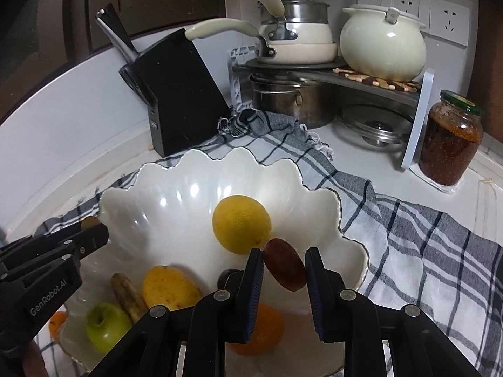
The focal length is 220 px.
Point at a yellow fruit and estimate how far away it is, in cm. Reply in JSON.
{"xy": [240, 219], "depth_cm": 18.7}
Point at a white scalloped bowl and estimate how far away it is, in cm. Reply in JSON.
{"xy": [156, 221], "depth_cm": 23.3}
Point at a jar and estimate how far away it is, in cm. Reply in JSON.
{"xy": [454, 129], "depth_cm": 23.3}
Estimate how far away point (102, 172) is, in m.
0.347
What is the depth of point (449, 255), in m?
0.201
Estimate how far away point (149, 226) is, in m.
0.228
